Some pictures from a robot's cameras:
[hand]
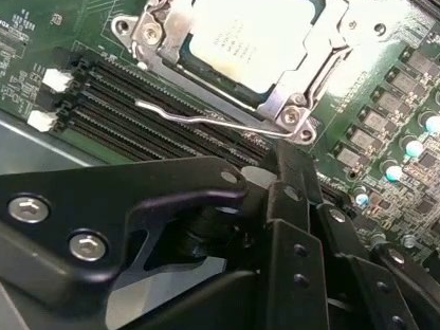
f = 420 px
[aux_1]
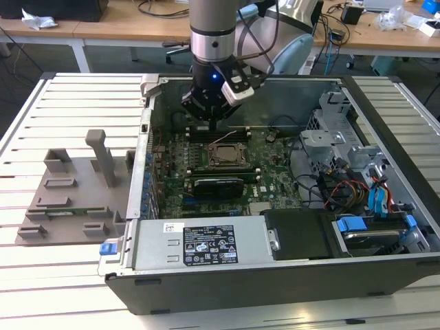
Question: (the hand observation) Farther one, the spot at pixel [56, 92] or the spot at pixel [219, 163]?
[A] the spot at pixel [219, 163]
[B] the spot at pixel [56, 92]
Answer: B

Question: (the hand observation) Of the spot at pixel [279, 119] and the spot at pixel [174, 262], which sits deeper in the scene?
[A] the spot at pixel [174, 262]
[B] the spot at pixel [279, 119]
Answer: B

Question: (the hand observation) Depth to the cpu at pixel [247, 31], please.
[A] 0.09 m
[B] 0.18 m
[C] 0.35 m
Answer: B

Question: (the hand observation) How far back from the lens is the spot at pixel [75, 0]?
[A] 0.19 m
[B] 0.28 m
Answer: A

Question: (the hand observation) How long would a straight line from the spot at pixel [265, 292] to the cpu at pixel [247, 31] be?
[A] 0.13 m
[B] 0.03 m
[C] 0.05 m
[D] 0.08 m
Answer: A

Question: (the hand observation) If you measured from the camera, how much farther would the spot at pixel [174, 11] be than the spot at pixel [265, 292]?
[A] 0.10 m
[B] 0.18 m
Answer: A

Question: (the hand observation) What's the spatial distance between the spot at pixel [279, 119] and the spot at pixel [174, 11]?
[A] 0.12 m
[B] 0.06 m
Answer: B

